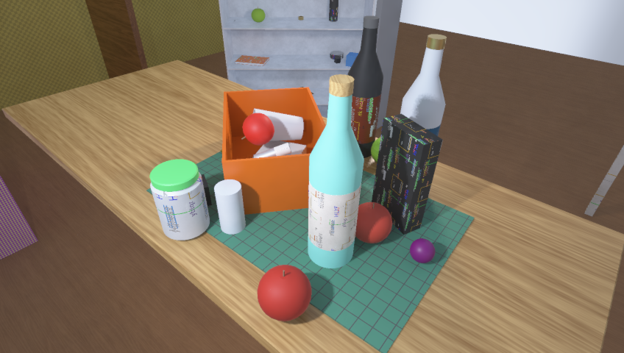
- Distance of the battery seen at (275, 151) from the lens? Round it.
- 70 centimeters.
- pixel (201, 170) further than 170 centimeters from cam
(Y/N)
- N.
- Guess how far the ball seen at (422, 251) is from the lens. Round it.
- 59 centimeters.
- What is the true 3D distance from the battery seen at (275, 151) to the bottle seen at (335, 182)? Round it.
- 23 centimeters.
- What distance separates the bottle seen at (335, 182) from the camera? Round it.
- 50 centimeters.
